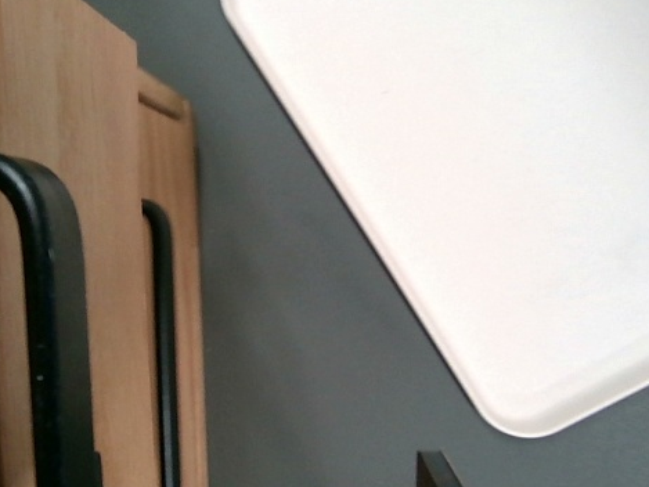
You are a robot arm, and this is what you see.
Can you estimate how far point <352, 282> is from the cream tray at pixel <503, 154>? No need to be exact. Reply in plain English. A straight line from the cream tray at pixel <503, 154> to point <352, 282> would be 13cm long.
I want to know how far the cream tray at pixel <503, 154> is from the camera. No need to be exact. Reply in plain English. The camera's distance to the cream tray at pixel <503, 154> comes out to 36cm.
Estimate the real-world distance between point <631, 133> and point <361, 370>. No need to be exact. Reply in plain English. The actual distance between point <631, 133> and point <361, 370> is close to 23cm.
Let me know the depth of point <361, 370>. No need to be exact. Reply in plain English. The camera is separated from point <361, 370> by 37cm.
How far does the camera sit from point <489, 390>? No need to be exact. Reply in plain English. Along the camera's viewing axis, point <489, 390> is 36cm out.
